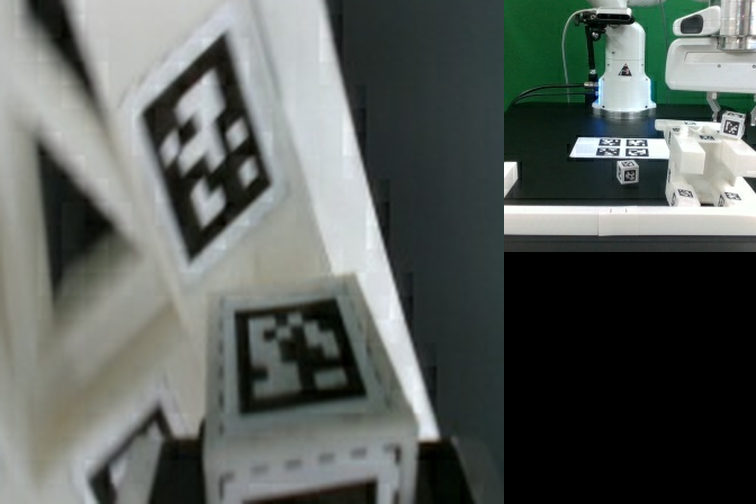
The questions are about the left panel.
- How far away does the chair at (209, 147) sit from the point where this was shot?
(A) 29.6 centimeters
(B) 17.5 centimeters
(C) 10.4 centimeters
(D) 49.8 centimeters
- C
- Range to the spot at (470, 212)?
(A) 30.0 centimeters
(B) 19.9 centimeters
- B
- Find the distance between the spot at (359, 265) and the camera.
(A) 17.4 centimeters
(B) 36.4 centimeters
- A
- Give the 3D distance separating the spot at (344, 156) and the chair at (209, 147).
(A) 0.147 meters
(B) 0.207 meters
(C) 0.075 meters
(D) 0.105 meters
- C
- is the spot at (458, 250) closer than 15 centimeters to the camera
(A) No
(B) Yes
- A
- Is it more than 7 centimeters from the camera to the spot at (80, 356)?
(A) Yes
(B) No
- A
